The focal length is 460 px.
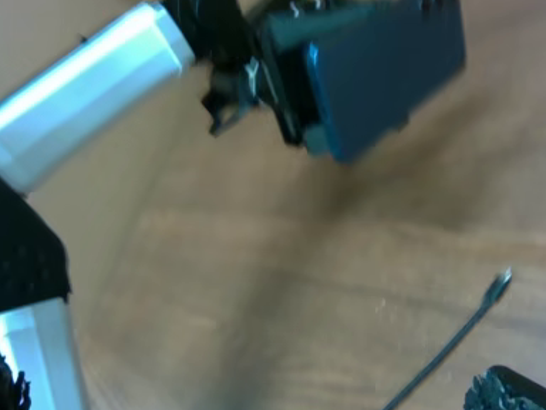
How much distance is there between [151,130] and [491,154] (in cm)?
78.6

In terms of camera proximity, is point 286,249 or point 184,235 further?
point 184,235

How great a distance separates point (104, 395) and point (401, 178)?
0.593 meters

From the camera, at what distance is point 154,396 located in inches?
25.44

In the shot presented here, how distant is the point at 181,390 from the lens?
60.9cm

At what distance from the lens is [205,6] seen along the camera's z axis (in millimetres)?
365

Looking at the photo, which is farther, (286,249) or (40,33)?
(40,33)

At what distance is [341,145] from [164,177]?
751mm

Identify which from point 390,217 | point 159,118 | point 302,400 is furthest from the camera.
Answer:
point 159,118

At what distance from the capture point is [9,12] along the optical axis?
2.901ft

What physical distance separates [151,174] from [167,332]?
1.478 ft

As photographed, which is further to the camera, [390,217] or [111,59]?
[390,217]

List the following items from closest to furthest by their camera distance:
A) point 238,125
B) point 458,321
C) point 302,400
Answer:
point 458,321 → point 302,400 → point 238,125

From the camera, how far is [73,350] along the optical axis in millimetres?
372

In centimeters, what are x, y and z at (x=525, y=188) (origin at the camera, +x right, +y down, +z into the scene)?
(21.9, -1.4, 40.7)

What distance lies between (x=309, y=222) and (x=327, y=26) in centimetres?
31.6

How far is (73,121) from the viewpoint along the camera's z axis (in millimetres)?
337

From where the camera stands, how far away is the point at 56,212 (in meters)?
0.914

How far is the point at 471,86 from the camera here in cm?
50.7

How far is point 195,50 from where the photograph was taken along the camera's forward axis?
0.367 meters

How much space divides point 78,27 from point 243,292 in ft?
2.322

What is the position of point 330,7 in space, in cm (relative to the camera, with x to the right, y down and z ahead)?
(3.8, -13.1, 31.1)

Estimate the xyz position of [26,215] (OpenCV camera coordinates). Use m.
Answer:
(-0.175, 0.008, 0.320)
